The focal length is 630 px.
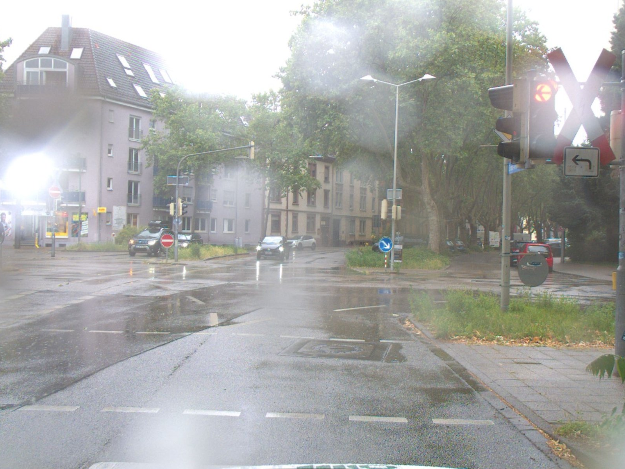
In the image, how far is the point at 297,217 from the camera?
79468mm

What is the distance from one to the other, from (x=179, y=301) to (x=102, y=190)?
26.7 m

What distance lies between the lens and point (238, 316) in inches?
427

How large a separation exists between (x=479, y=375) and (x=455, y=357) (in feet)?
3.00

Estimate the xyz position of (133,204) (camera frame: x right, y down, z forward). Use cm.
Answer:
(-1593, -254, 5617)

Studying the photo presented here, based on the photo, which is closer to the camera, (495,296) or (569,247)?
(495,296)

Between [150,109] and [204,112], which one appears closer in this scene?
[204,112]

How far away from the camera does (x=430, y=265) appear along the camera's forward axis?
32.1m

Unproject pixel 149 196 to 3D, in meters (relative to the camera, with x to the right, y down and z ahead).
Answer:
(-14.89, -3.28, 57.65)

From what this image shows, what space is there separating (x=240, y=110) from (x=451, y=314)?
47030 mm

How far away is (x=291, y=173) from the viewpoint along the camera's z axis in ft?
222

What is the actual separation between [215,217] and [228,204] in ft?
8.24

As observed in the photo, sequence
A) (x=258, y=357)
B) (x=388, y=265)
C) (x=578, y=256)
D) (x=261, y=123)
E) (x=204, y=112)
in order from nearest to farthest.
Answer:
(x=258, y=357) < (x=388, y=265) < (x=578, y=256) < (x=204, y=112) < (x=261, y=123)

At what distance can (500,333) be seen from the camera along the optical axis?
9.40 metres

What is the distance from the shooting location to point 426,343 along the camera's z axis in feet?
29.5

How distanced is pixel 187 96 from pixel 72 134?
33.2 ft

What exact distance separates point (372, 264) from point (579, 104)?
1006 inches

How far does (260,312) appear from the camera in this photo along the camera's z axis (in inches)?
458

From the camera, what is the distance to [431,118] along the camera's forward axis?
34.7 m

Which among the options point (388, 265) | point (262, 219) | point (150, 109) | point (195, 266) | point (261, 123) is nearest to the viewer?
point (195, 266)

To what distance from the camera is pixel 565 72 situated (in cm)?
699

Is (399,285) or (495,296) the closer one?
(495,296)

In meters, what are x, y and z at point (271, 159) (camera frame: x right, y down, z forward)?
(-4.11, -7.18, 63.02)
